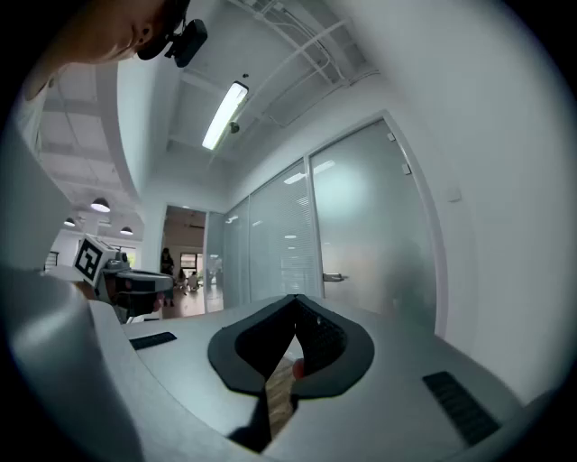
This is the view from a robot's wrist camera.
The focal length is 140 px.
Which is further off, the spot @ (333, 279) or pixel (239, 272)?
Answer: pixel (239, 272)
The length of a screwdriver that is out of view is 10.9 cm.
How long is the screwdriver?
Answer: 10.9 cm
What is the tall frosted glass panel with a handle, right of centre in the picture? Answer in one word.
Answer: door
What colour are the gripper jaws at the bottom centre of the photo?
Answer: black
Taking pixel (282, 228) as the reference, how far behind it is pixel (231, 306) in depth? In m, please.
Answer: 0.61
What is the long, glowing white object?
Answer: a ceiling light
